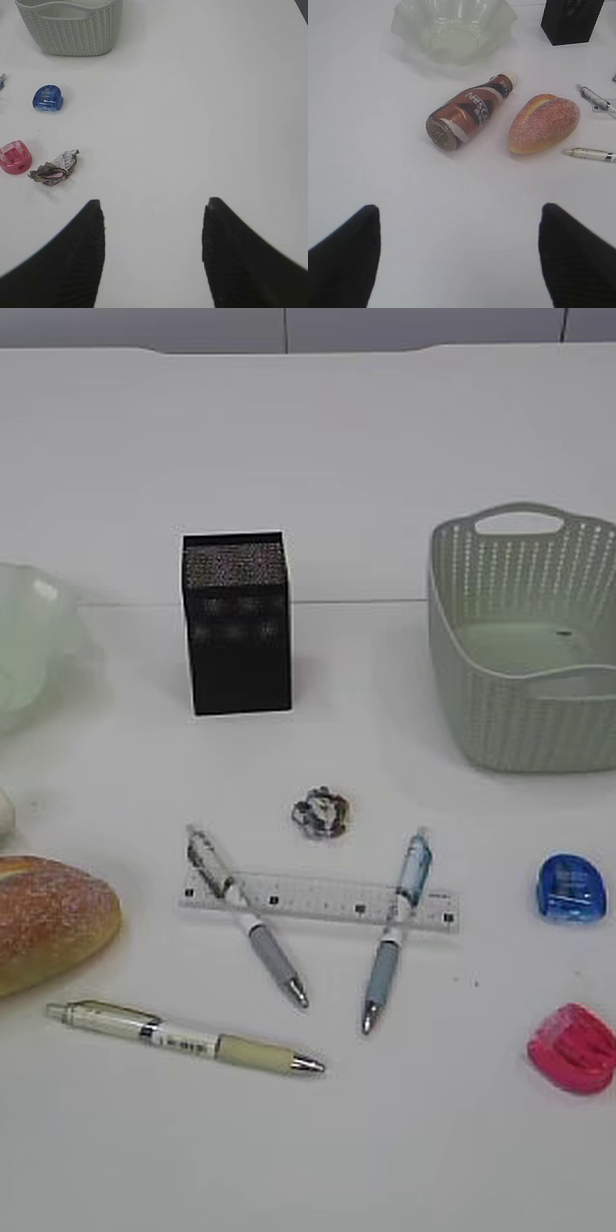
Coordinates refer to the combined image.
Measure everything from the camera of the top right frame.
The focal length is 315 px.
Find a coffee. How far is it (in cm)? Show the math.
Pixel: (466, 115)
Edges: (459, 93), (483, 126)
Size in pixels = √((483 − 459)² + (126 − 93)²) = 41 px
Physical size ≈ 5.6 cm
Depth = focal length × physical size ÷ size in pixels = 315 × 5.6 ÷ 41 = 43.0 cm
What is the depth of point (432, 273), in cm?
33.9
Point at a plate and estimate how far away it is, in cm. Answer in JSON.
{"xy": [454, 29], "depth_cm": 62.2}
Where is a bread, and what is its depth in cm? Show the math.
Pixel: (544, 124)
Edges: (514, 153), (568, 99)
Size in pixels = √((568 − 514)² + (153 − 99)²) = 76 px
Physical size ≈ 10.1 cm
Depth = focal length × physical size ÷ size in pixels = 315 × 10.1 ÷ 76 = 41.9 cm
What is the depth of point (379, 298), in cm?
32.4
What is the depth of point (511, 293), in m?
0.328
